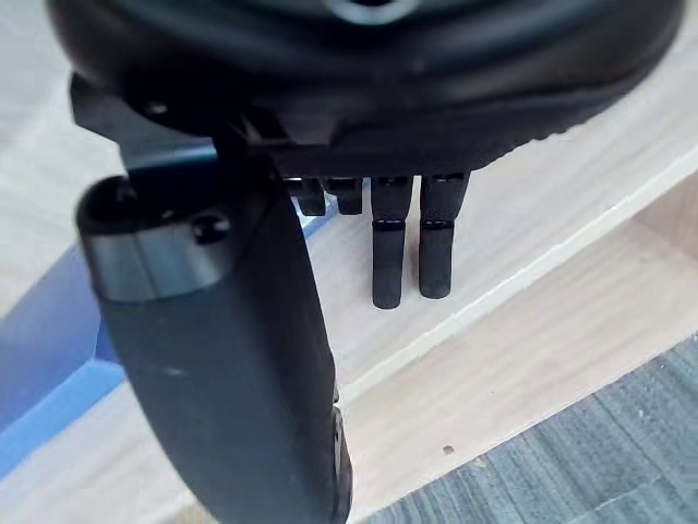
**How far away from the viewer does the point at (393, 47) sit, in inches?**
around 1.6 inches

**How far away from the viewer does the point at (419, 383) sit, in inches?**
around 20.9 inches

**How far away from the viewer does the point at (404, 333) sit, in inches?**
around 5.3 inches

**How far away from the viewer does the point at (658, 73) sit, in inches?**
around 4.7 inches

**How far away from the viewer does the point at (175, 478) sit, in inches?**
around 7.1 inches

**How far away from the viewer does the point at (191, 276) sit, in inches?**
around 1.8 inches

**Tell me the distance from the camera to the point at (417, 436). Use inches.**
around 19.7 inches

